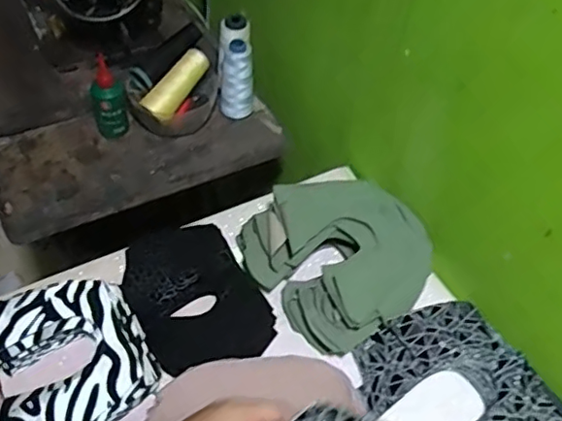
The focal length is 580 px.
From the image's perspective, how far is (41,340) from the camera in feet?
1.832

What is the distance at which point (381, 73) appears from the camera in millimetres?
672

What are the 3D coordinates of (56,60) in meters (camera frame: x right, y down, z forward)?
(-0.323, -0.216, 0.833)

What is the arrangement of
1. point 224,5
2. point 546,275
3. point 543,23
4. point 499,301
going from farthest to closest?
point 224,5 > point 499,301 > point 546,275 > point 543,23

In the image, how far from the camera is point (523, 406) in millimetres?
565

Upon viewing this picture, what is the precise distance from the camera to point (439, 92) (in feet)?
1.937

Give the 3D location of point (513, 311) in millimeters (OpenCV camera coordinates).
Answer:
(233, 102, 589)

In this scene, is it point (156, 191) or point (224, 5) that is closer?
point (156, 191)

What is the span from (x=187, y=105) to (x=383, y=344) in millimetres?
424

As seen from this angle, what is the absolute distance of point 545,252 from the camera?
52.8 cm

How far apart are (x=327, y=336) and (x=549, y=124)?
28.1 cm

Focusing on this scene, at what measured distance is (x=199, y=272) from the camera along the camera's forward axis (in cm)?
63.3

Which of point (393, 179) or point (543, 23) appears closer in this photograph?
point (543, 23)

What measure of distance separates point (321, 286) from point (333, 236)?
0.242 feet

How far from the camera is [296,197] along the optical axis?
2.061ft

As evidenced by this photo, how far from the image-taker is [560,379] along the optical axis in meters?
0.562

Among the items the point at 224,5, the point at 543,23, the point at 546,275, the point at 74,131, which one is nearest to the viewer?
the point at 543,23

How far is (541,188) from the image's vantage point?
0.512 meters

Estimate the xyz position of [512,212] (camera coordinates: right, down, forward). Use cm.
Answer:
(21.6, 0.2, 55.2)

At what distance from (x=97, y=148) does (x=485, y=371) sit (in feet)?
1.792

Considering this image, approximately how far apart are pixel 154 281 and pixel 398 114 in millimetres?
330

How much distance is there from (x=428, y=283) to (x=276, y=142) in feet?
0.963

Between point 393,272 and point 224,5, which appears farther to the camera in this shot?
point 224,5
